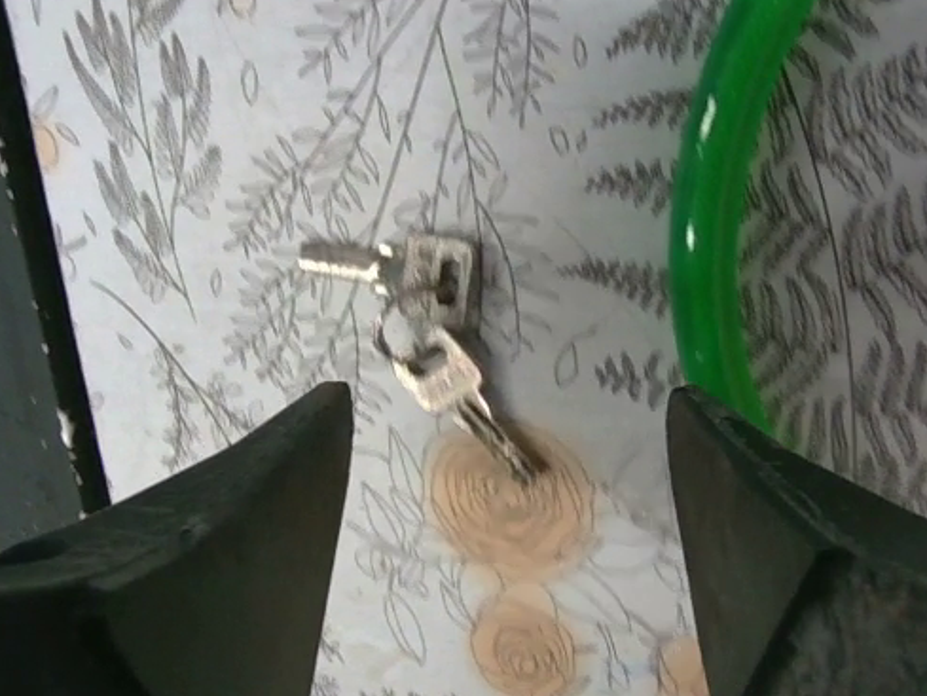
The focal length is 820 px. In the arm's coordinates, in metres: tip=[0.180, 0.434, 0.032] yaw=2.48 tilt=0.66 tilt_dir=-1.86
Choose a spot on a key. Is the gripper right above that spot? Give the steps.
Key: at (442, 376)
Spot straight below the gripper: (543, 357)
Gap right in the picture ≈ -0.022 m
Gap up in the picture ≈ -0.006 m
Picture right, in the arm's axes = (cos(yaw), sin(yaw)) = (cos(2.48), sin(2.48)) = (-0.789, 0.614)
Picture up, in the arm's axes = (-sin(yaw), cos(yaw)) = (-0.614, -0.789)
Move = gap right × picture right + gap up × picture up = -0.022 × (-0.789, 0.614) + (-0.006) × (-0.614, -0.789) = (0.021, -0.009) m
Goal = tip + move = (0.180, 0.434) + (0.021, -0.009) = (0.201, 0.425) m
Distance to move = √(0.021² + (-0.009)²) = 0.023 m
Lined up (within 0.02 m)? 0.023 ≥ 0.02, so no
